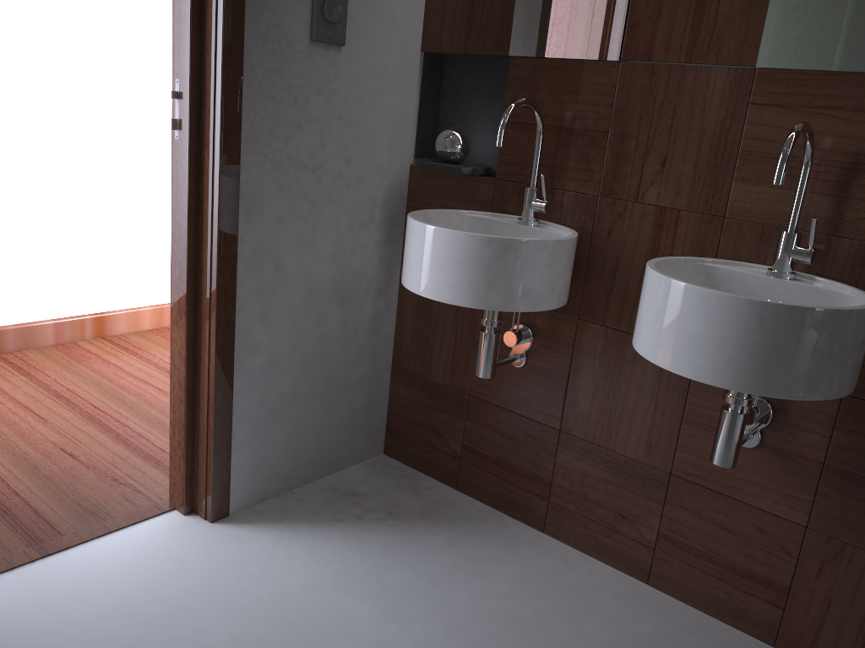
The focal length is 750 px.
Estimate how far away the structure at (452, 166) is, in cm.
213.8
